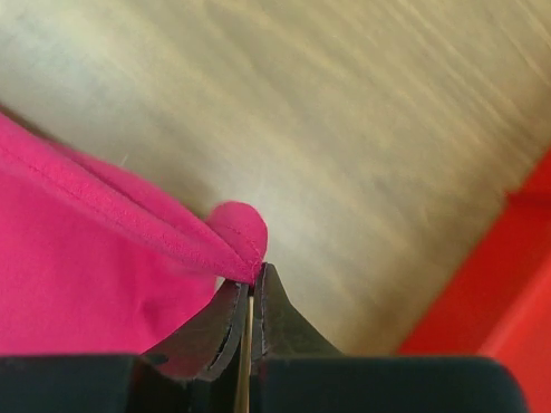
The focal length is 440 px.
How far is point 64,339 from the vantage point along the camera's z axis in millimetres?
210

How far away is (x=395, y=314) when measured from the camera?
264mm

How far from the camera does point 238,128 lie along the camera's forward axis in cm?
23.8

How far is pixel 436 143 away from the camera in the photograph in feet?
0.859

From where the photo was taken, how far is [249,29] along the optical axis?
0.773 ft

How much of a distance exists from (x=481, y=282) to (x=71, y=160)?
223mm

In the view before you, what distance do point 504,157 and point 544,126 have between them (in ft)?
0.112

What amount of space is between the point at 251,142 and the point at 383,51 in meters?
0.091

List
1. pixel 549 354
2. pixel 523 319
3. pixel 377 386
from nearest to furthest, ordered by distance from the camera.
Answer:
pixel 377 386, pixel 523 319, pixel 549 354

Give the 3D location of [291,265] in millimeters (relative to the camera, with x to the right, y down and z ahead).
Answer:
(9, 33, 249)

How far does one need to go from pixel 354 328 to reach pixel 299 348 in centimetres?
19.2

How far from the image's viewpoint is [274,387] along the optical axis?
0.105 ft

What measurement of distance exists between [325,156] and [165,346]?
0.599ft

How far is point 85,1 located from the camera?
0.219 meters

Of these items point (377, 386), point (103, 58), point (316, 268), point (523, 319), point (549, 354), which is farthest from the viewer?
point (549, 354)

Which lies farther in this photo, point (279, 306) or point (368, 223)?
point (368, 223)

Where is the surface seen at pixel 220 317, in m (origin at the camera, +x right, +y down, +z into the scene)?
(-0.012, 0.024, 0.096)

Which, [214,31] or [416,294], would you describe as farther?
[416,294]

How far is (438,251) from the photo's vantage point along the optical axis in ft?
0.877

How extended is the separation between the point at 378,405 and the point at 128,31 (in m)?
0.233

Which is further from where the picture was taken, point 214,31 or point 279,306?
point 214,31

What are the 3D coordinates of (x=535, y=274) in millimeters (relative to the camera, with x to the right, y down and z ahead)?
(117, 30, 197)

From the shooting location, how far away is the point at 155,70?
22.8cm
